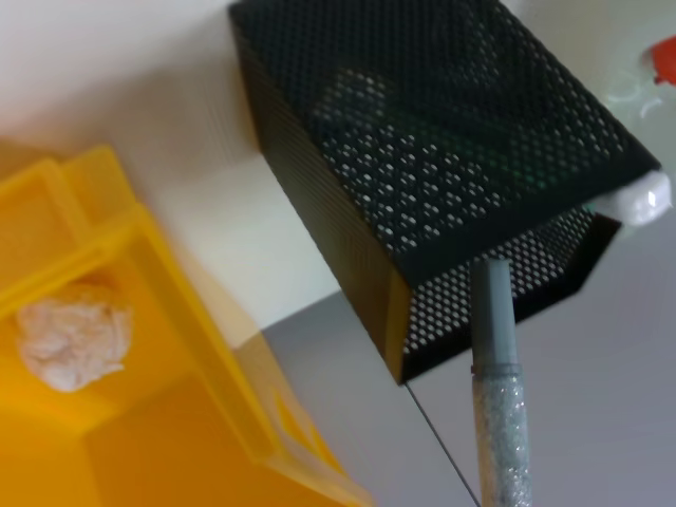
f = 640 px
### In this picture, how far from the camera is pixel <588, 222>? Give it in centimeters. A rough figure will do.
roughly 19cm

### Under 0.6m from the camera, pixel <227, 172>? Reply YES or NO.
YES

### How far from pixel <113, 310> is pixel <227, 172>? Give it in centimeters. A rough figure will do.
roughly 7cm

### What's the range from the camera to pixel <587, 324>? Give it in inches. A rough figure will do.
roughly 15in

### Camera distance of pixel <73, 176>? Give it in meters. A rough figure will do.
roughly 0.18m

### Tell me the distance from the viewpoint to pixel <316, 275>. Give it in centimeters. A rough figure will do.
roughly 35cm

